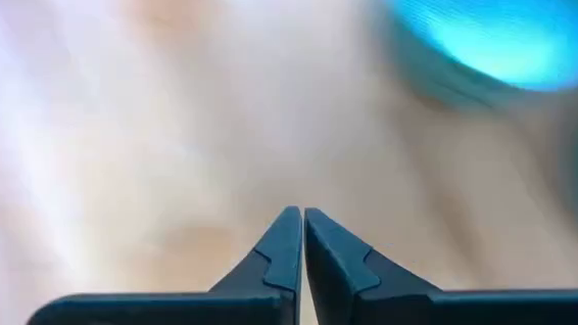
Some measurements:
the spot at pixel column 290, row 57 depth from viewpoint: 0.14 metres.
the spot at pixel column 21, row 302 depth (from camera): 0.15 metres.
the spot at pixel column 69, row 236 depth estimate: 0.15 metres.
measured distance the spot at pixel column 21, row 302 to the spot at pixel column 290, row 57: 0.17 metres.
measured depth of the spot at pixel column 186, row 249: 0.14 metres.
distance between the spot at pixel column 186, row 249 and the spot at pixel column 69, row 236: 0.06 metres.
